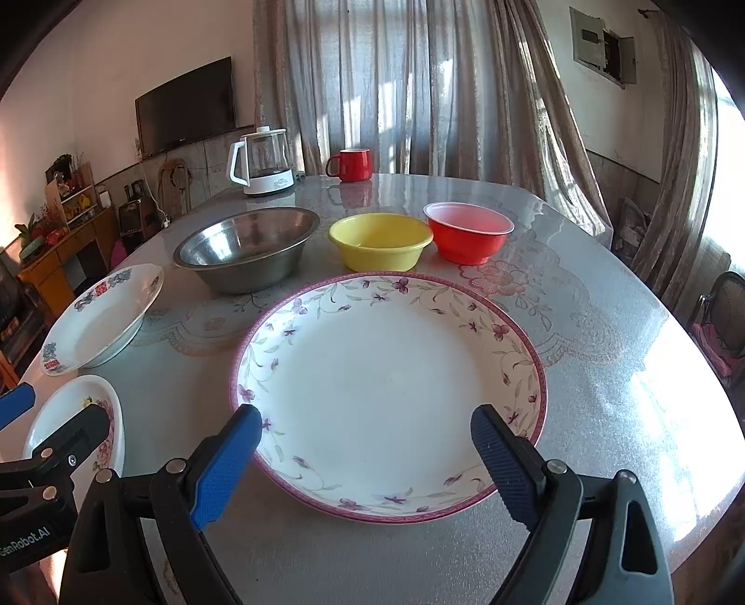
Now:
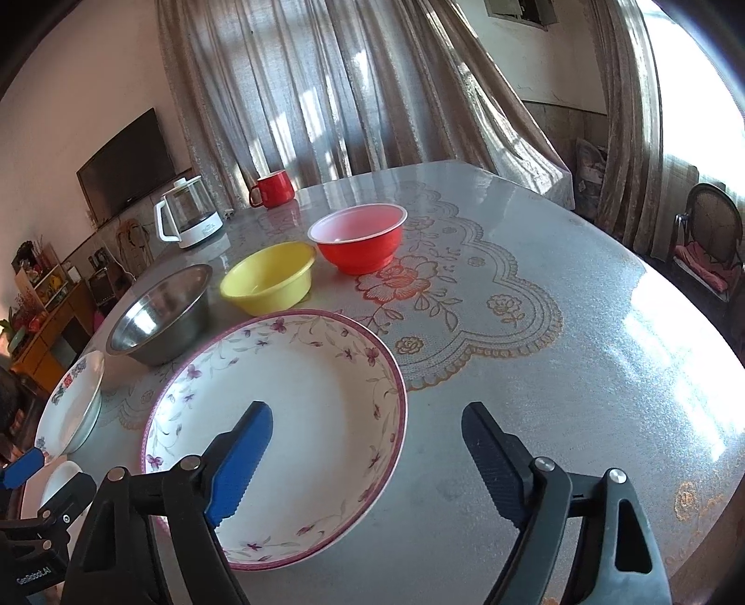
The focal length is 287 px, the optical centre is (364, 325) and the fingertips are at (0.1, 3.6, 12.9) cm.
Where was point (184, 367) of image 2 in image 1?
[289, 299]
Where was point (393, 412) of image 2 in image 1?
[526, 380]
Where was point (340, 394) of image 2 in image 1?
[470, 359]
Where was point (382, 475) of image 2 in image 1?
[534, 427]
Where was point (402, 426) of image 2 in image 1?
[543, 390]
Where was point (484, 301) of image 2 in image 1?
[568, 314]
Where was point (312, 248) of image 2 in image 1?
[426, 226]
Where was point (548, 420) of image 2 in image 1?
[618, 414]
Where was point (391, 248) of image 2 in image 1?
[496, 249]
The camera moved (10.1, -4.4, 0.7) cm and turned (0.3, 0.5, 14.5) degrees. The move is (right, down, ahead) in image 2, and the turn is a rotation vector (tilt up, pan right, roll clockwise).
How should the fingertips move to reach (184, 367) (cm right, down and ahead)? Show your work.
In image 1: (289, 299)
Lens distortion: too large to triangulate
Estimated depth ≈ 23.0 cm
Right of the camera ≈ -17.0 cm
Down from the camera ≈ 4.0 cm
From the fingertips = (right, down, depth) - fingertips = (-17.0, 4.0, 23.0) - (0.1, 3.6, 12.9) = (-17.1, 0.4, 10.1) cm
Would the fingertips close on that exact spot? no
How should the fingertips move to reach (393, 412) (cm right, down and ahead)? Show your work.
In image 1: (526, 380)
Lens distortion: too large to triangulate
Estimated depth ≈ 17.7 cm
Right of the camera ≈ 1.8 cm
Down from the camera ≈ 5.6 cm
From the fingertips = (right, down, depth) - fingertips = (1.8, 5.6, 17.7) - (0.1, 3.6, 12.9) = (1.7, 2.0, 4.8) cm
Would the fingertips close on that exact spot? no
